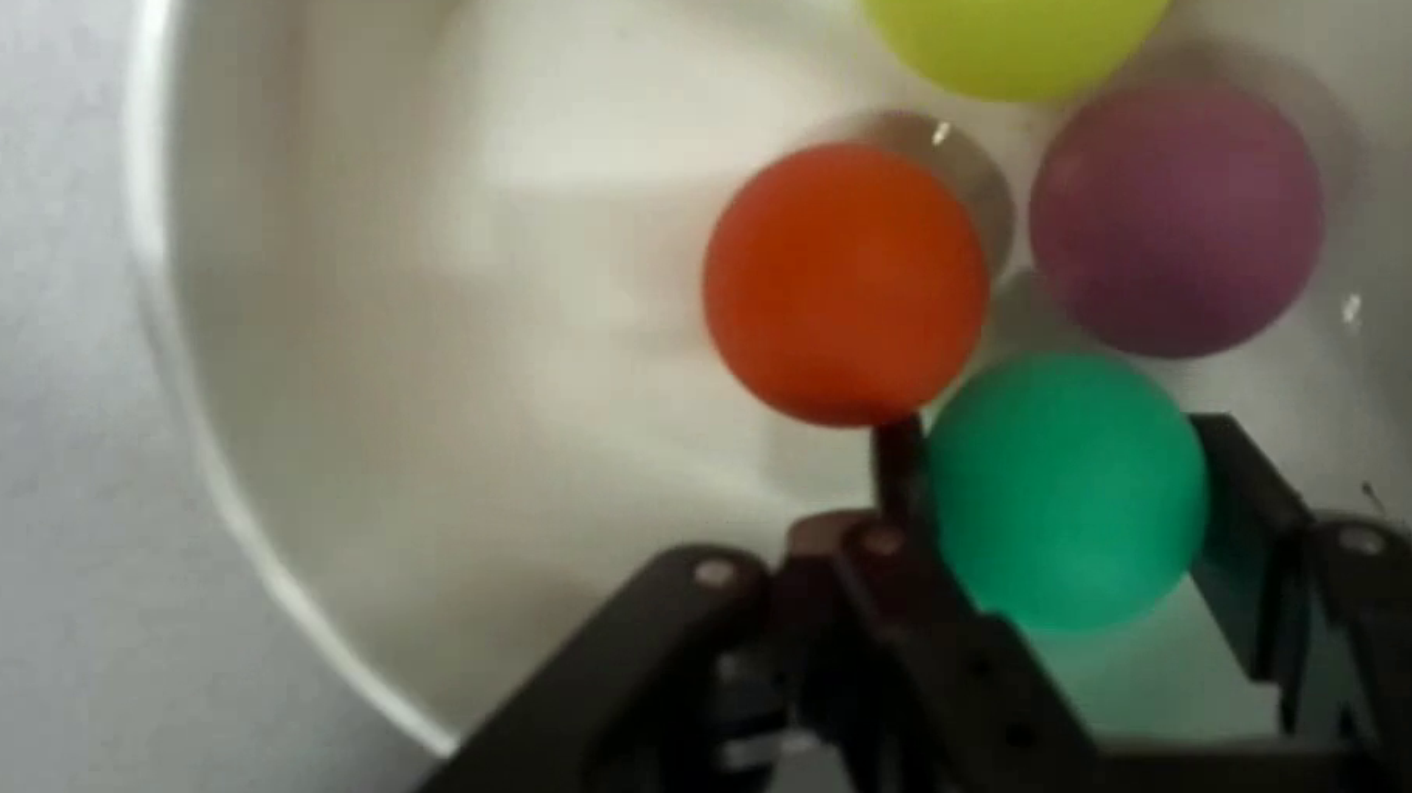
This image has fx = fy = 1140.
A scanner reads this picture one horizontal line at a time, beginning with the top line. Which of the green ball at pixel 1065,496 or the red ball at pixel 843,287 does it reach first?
the red ball

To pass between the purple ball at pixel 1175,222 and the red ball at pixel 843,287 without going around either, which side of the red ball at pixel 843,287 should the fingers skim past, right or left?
right

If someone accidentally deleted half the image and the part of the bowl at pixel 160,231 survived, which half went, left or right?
right

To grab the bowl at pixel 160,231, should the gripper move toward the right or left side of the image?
left

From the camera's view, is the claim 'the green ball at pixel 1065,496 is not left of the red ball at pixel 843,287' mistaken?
no

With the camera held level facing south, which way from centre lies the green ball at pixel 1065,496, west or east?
west

